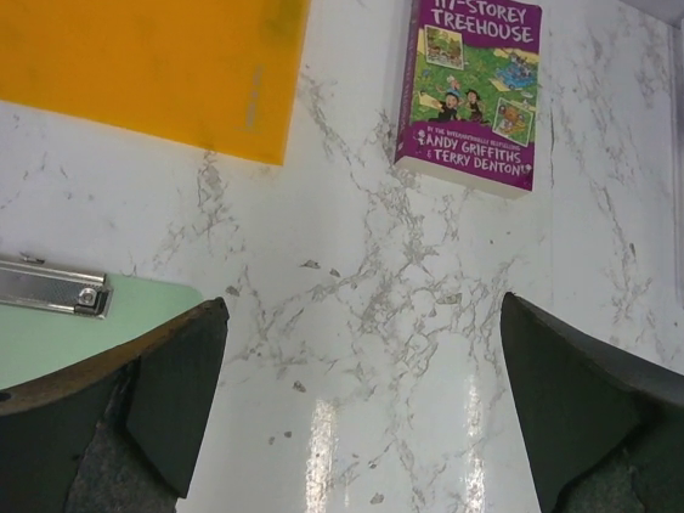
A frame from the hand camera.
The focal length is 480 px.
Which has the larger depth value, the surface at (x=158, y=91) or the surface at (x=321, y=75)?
The surface at (x=321, y=75) is the farther one.

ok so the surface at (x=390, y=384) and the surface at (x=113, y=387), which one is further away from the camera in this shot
My answer is the surface at (x=390, y=384).

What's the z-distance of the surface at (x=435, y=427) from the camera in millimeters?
The surface at (x=435, y=427) sits about 384 millimetres away.

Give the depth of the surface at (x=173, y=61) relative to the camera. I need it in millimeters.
Roughly 356 millimetres.

